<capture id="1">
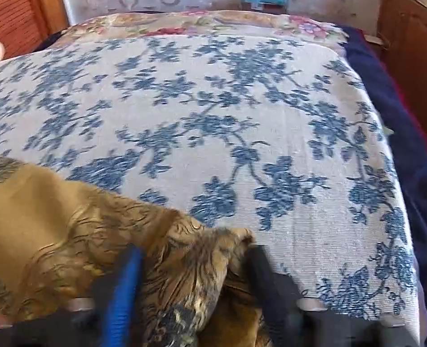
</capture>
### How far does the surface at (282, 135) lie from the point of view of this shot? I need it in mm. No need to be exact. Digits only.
201

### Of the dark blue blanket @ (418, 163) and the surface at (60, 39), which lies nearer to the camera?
dark blue blanket @ (418, 163)

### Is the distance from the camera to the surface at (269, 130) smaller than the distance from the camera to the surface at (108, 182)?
no

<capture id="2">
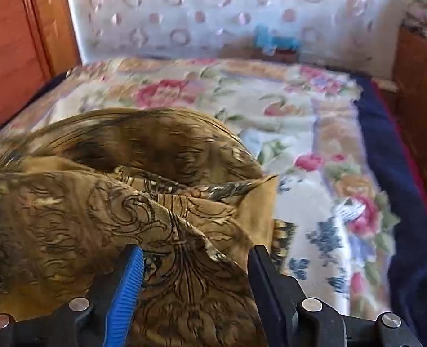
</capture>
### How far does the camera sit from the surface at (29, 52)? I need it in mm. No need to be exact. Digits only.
951

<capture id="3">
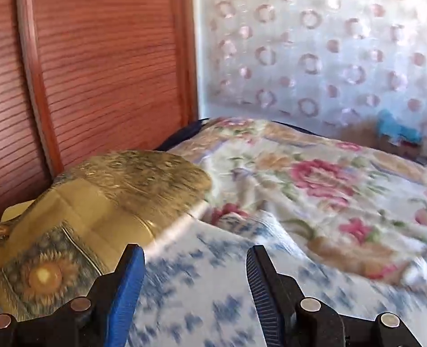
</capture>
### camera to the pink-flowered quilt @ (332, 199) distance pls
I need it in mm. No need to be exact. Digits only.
862

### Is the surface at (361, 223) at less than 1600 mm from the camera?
yes

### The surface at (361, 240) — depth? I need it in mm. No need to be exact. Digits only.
694

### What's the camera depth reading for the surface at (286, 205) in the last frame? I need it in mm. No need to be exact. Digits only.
827

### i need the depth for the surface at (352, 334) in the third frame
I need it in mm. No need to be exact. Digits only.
65

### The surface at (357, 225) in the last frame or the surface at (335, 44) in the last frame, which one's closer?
surface at (357, 225) in the last frame

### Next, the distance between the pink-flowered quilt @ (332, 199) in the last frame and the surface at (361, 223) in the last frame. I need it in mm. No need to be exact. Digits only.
136

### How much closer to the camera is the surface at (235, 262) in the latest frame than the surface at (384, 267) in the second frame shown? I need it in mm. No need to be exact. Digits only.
125

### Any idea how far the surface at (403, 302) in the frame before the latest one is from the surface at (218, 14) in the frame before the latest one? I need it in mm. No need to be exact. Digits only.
1767

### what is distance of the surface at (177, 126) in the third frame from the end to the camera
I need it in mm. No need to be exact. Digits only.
209

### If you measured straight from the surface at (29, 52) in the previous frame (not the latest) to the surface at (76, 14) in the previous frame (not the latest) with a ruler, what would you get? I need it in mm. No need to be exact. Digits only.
1064

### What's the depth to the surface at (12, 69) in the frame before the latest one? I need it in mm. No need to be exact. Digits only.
885

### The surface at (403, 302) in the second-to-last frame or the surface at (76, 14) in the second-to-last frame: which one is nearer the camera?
surface at (403, 302) in the second-to-last frame

